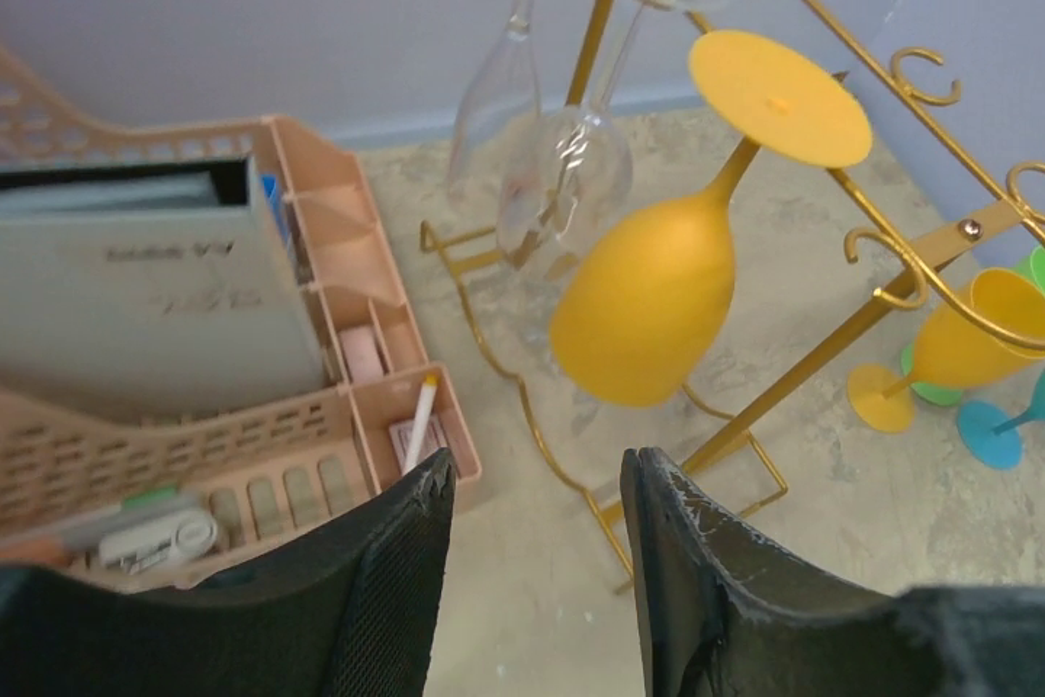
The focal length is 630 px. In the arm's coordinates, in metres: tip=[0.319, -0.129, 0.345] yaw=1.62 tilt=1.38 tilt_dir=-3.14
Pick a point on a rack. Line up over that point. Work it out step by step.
Rack: pixel (797, 381)
Going straight down, the gripper lands at: (459, 638)
Offset right in the image ≈ 0.153 m
Offset up in the image ≈ 0.106 m
Image right, in the arm's axes = (cos(yaw), sin(yaw)) = (cos(1.62), sin(1.62)) = (-0.049, 0.999)
Image up, in the arm's axes = (-sin(yaw), cos(yaw)) = (-0.999, -0.049)
Move = offset right × image right + offset up × image up = 0.153 × (-0.049, 0.999) + 0.106 × (-0.999, -0.049) = (-0.113, 0.148) m
New position = tip + move = (0.319, -0.129) + (-0.113, 0.148) = (0.206, 0.019) m
Distance to move = √((-0.113)² + 0.148²) = 0.186 m
Already lined up (within 0.02 m)? 0.186 ≥ 0.02, so no
